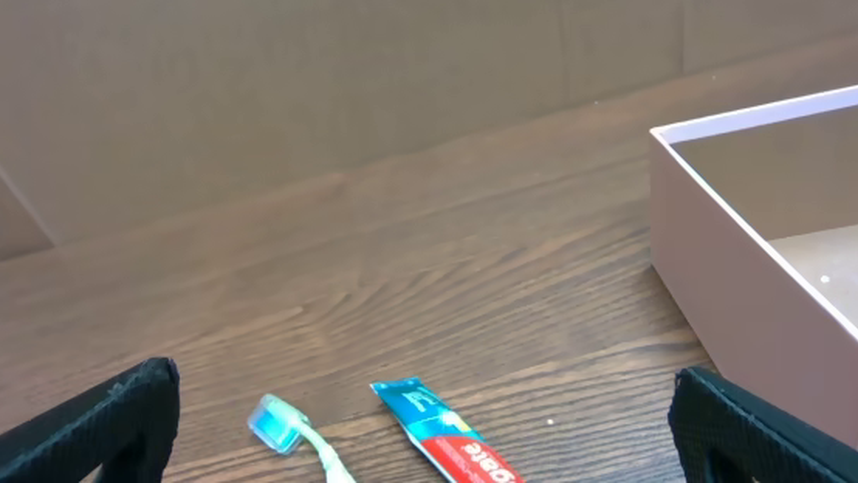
1. If the robot grabbed at the view's centre and missed the box near (787, 178), on which side of the box near (787, 178) did that attempt land, left or right?
Left
2. Would lifting the box near (787, 178) straight up in the picture leave it on the right side of the image?
Yes
